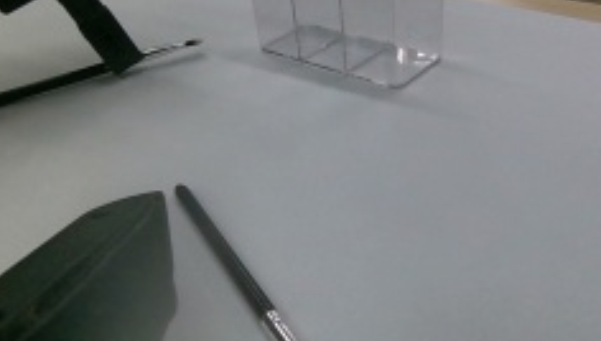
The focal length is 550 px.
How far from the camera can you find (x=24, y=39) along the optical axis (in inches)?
19.32

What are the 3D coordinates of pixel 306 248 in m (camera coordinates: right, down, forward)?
(0.004, 0.034, 0.243)

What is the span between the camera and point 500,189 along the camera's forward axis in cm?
25.7

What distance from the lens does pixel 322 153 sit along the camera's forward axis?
30.1 centimetres

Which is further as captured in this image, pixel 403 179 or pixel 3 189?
pixel 3 189

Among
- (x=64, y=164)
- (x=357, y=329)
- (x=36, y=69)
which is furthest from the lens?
(x=36, y=69)

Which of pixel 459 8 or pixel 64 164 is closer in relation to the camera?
pixel 64 164

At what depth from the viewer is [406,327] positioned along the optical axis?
0.201 meters

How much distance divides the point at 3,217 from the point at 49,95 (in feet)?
0.438

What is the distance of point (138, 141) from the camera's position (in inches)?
13.19

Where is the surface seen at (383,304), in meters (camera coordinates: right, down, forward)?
(0.033, 0.052, 0.211)

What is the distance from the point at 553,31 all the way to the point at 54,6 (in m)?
0.448

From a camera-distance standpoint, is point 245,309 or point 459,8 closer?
point 245,309

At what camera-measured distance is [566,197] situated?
24.6 centimetres

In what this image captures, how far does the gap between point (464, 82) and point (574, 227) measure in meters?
0.146

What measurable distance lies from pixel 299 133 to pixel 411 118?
6.6 centimetres

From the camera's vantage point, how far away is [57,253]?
2.84 inches

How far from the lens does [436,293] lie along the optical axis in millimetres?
211

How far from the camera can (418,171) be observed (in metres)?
0.277

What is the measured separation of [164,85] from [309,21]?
10.8 centimetres

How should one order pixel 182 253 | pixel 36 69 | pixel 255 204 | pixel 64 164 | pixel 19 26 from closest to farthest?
1. pixel 182 253
2. pixel 255 204
3. pixel 64 164
4. pixel 36 69
5. pixel 19 26

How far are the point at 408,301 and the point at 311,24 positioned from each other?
220mm

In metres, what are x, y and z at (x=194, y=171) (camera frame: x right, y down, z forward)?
(-0.054, 0.001, 0.302)
